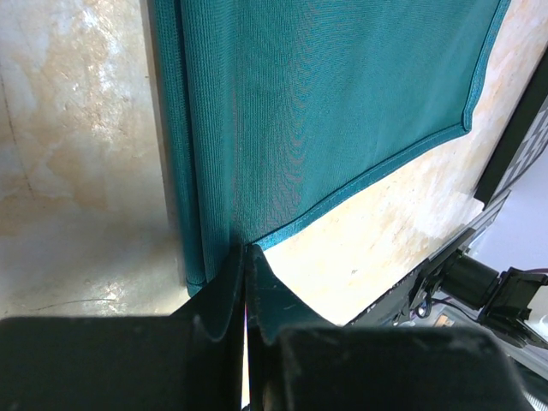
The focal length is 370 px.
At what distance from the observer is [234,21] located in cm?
10.0

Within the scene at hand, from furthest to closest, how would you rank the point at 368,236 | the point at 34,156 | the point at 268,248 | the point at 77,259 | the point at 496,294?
1. the point at 496,294
2. the point at 368,236
3. the point at 268,248
4. the point at 77,259
5. the point at 34,156

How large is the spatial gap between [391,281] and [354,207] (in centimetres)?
20.2

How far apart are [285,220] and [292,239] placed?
0.081ft

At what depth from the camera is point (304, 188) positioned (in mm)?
166

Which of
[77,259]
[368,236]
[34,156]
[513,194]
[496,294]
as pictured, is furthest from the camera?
[513,194]

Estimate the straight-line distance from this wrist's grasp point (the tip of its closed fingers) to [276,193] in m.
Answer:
0.027

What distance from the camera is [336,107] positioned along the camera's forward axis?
15.7cm

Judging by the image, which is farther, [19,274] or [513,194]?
[513,194]

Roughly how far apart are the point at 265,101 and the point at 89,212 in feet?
0.214

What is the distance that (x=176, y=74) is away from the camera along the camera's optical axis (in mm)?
93

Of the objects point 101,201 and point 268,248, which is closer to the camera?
point 101,201

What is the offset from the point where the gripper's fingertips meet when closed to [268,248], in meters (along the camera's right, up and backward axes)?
(0.009, 0.000, -0.016)

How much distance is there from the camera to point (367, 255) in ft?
0.960

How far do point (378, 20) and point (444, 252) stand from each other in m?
0.444

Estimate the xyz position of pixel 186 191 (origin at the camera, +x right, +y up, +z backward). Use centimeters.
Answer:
(-2.7, 0.4, -11.3)

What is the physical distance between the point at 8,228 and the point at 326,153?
0.125m

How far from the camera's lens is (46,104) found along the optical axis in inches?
2.96

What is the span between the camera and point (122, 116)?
0.090 m

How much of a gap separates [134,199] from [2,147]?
3.7 centimetres

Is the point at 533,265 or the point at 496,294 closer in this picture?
the point at 496,294

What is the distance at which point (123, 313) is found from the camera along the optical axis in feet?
0.403

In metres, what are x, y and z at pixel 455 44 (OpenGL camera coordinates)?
(0.102, 0.091, -0.215)

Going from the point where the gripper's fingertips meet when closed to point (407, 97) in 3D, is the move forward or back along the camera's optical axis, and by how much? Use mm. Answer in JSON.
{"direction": "forward", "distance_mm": 54}

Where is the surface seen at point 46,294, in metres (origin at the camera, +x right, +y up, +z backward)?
(-0.063, -0.025, -0.097)

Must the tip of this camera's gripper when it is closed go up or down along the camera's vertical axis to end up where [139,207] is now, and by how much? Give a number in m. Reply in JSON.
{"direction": "up", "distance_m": 0.019}

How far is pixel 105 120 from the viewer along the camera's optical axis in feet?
0.284
